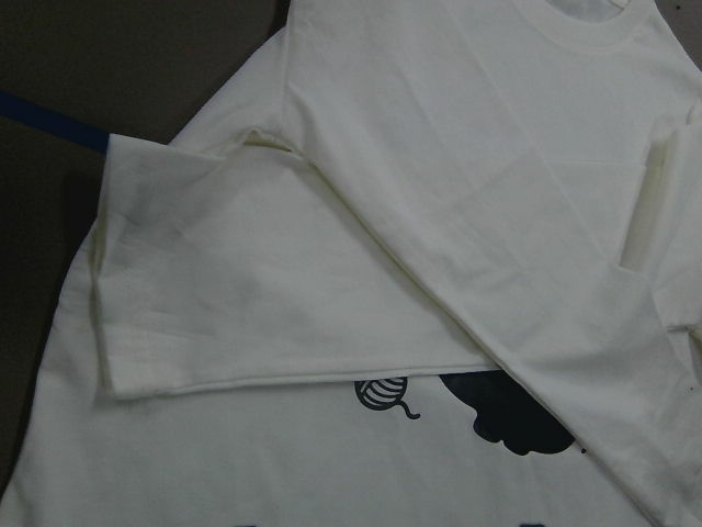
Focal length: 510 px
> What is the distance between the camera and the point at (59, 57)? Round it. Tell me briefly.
Roughly 0.23 m.
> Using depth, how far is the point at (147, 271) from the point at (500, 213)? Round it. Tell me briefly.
Just about 0.22 m.
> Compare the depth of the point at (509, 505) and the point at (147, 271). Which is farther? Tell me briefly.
The point at (509, 505) sits farther back.
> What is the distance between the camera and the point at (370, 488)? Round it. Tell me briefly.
I'd say 0.27 m.
